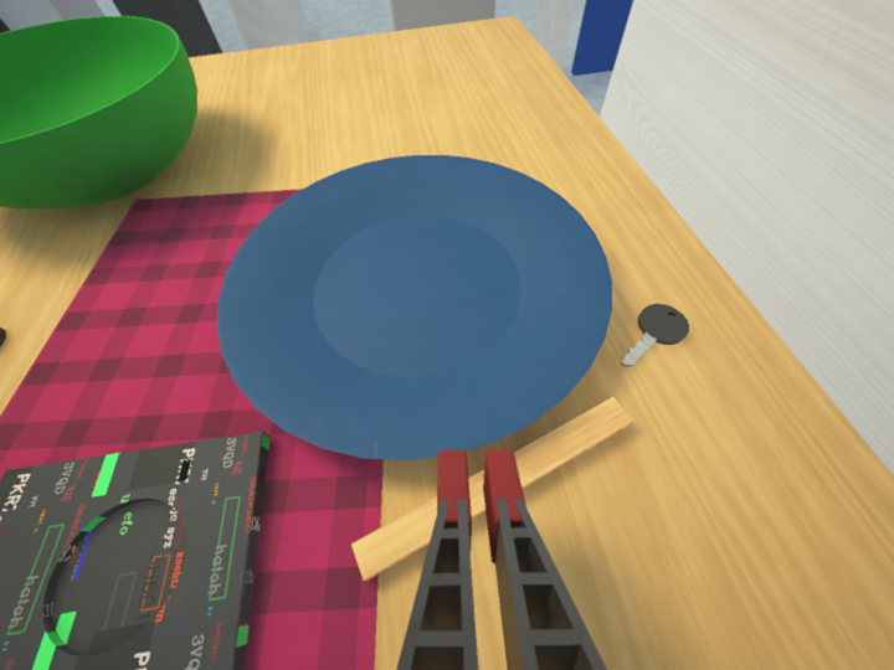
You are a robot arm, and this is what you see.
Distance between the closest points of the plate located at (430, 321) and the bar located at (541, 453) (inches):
0.5 inches
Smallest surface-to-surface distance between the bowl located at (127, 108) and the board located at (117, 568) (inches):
6.8 inches
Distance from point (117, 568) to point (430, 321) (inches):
7.0 inches
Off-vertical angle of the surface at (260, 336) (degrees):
69 deg
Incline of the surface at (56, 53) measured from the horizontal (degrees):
79 deg
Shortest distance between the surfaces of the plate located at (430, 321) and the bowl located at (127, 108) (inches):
3.9 inches
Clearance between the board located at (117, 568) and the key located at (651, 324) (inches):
7.4 inches
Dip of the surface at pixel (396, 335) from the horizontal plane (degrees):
0 deg
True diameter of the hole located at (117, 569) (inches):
2.1 inches
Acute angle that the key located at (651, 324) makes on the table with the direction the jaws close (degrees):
60 deg
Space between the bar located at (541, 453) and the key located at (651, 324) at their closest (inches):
1.0 inches
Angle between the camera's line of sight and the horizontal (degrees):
57 deg
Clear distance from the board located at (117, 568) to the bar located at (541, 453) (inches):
1.7 inches
